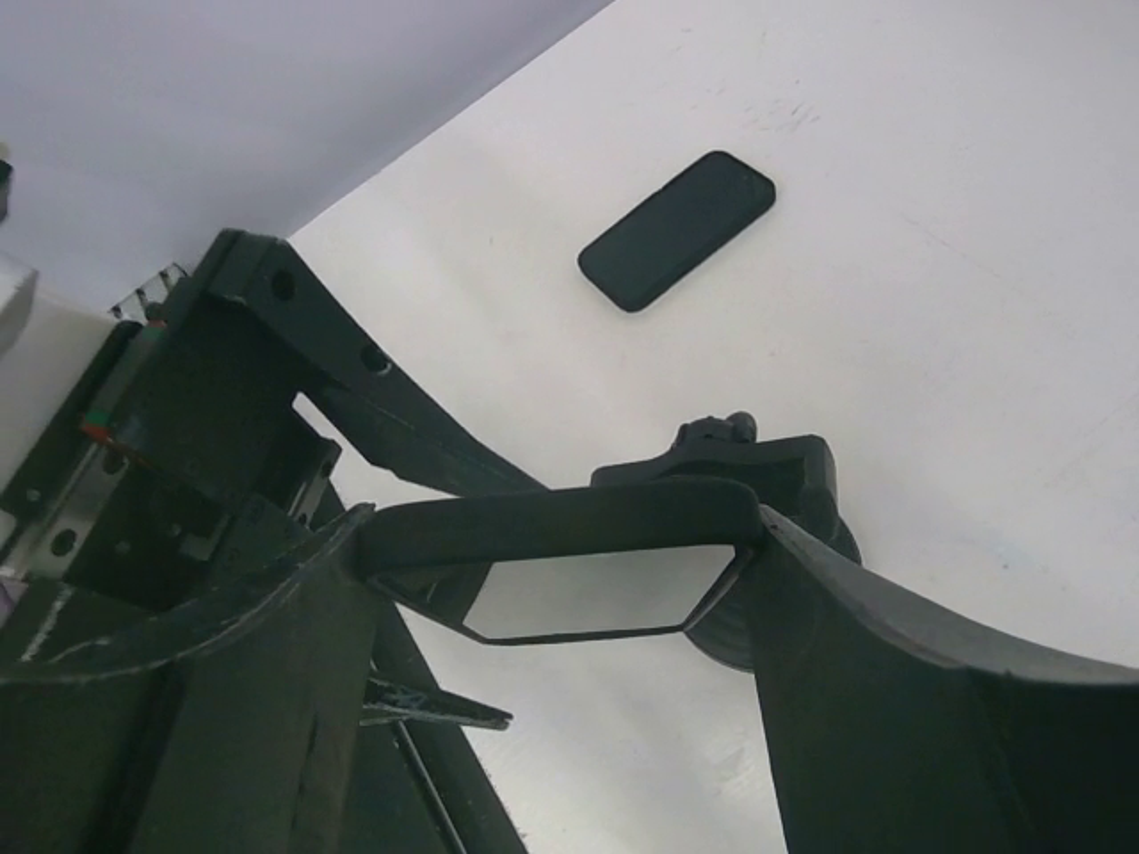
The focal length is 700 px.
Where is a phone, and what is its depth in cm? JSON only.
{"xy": [718, 196], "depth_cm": 53.0}
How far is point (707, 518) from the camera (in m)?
0.121
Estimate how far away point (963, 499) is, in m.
0.394
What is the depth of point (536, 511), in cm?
11.7
